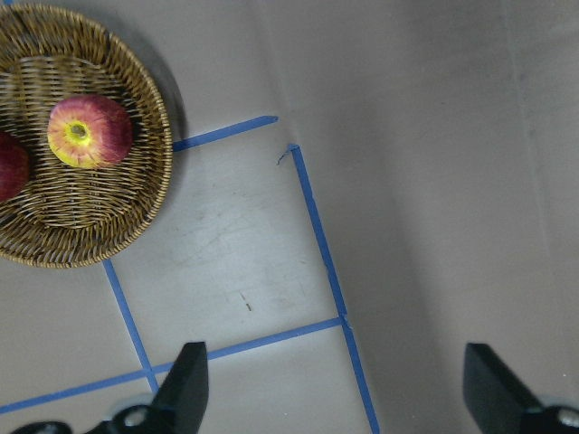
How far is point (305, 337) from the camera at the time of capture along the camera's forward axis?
49.6 cm

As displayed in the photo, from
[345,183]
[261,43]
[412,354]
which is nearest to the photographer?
[261,43]

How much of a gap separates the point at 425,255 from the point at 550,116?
19.5 centimetres

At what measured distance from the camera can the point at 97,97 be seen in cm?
38.5

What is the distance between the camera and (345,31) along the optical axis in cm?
42.2

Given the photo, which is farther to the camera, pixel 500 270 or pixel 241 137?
pixel 500 270

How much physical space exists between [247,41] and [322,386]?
400mm

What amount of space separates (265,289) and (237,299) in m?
0.035

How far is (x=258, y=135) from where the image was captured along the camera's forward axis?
0.445 metres

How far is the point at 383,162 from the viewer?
0.451 meters

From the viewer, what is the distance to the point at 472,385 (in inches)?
5.10

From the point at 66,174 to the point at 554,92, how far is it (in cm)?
51.9

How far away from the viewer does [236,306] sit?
1.600 ft

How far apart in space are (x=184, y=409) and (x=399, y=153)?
38.4 cm

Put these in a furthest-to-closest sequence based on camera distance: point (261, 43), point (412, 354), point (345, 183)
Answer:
point (412, 354) > point (345, 183) > point (261, 43)

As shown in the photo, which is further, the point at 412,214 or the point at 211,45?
the point at 412,214

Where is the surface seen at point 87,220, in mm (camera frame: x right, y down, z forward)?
(-229, 4, 461)

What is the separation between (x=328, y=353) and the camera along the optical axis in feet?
1.644

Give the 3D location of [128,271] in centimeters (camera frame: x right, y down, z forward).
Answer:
(-19.1, 6.3, 47.9)

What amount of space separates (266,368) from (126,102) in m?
0.338

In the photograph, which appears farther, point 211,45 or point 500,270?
point 500,270

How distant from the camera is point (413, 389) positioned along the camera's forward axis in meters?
0.511

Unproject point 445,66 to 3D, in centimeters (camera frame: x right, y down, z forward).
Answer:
(15.1, -15.3, 42.9)
